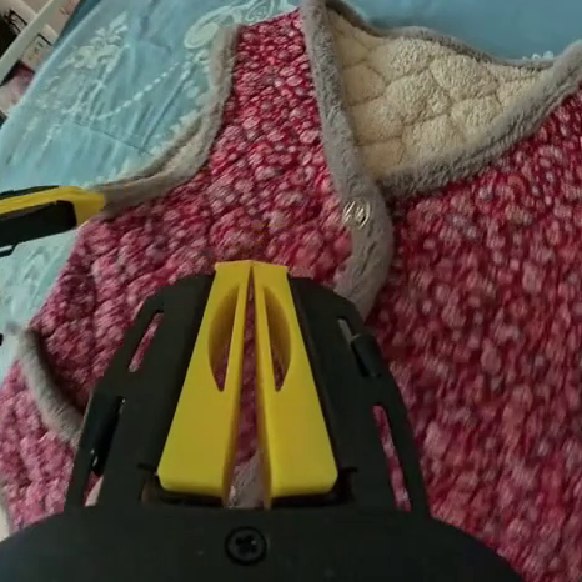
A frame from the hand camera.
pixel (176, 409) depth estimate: 2.7 inches
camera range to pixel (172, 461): 2.4 inches
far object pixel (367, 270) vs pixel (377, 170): pixel (377, 170)
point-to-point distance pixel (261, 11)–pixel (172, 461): 22.0 inches
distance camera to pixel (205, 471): 2.4 inches
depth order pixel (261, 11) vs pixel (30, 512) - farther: pixel (261, 11)
